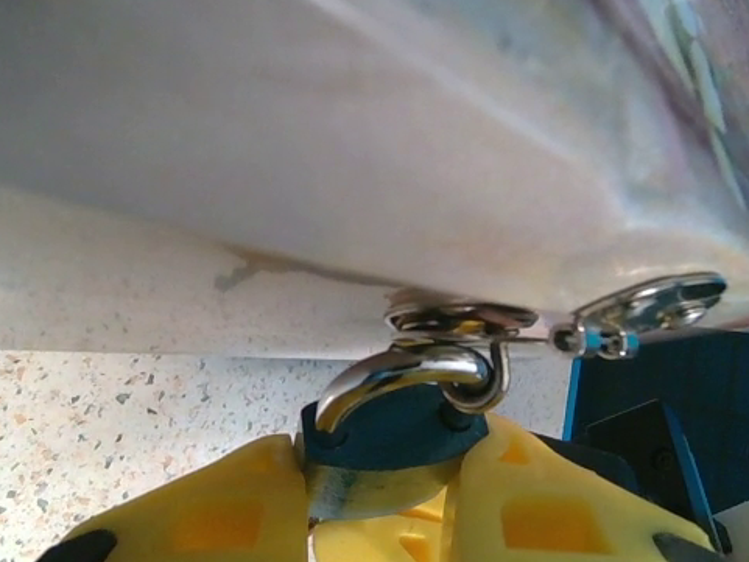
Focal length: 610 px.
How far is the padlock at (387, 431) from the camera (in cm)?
8.4
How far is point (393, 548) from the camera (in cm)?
10.9
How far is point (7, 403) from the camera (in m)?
0.15
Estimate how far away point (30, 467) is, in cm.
15.4
